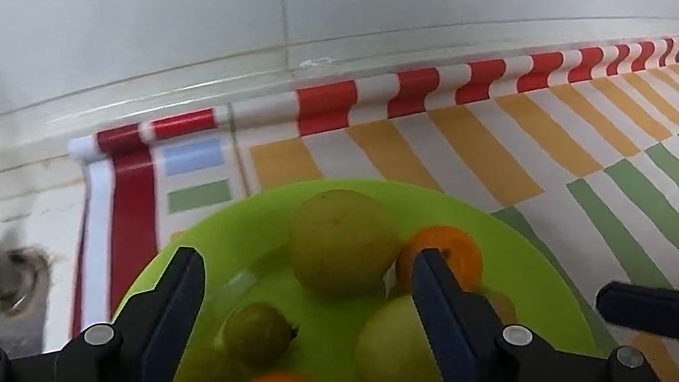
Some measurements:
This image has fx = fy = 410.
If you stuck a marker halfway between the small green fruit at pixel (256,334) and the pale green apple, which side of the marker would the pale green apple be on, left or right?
Right.
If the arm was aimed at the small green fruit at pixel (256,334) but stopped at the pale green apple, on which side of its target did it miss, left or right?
Right.
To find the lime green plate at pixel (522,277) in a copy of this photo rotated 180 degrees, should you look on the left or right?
Left.
